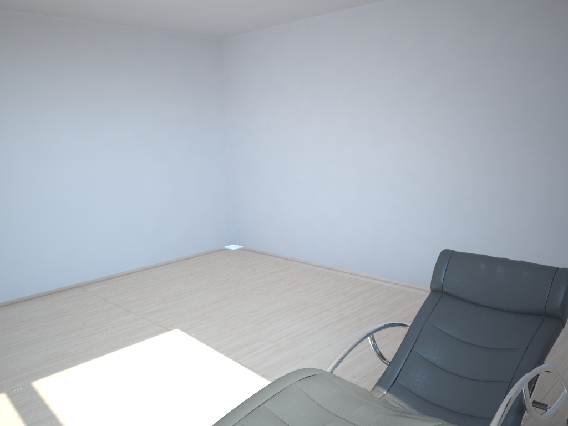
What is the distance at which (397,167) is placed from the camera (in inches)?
201

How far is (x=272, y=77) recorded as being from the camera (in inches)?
243

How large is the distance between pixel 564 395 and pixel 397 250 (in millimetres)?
2776

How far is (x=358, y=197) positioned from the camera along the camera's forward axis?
552cm

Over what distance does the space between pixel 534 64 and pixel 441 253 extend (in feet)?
7.02

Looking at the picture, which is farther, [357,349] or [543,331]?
[357,349]

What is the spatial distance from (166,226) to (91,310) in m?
1.75

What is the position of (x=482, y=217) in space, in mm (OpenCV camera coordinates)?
(1846, 44, 4567)

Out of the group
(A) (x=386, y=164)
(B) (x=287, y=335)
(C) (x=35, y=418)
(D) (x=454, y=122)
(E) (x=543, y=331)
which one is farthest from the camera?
(A) (x=386, y=164)

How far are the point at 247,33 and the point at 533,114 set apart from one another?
147 inches

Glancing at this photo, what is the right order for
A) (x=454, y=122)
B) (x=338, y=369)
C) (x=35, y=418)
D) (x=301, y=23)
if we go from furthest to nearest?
(x=301, y=23) → (x=454, y=122) → (x=338, y=369) → (x=35, y=418)

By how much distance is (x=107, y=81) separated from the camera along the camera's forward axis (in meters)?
5.62

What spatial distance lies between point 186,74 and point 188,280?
267 centimetres

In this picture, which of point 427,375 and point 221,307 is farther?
point 221,307

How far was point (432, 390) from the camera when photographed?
8.10ft

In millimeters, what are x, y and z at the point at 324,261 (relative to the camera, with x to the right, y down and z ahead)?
(499, 594, 6020)

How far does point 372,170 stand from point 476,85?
138 cm

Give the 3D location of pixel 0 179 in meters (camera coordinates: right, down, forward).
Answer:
(-2.84, -0.33, 4.94)

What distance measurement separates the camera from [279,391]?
193 centimetres

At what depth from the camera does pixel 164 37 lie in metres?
6.09

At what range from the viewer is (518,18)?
4.10 m

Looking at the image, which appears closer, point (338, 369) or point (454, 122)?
point (338, 369)

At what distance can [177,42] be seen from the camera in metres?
6.22
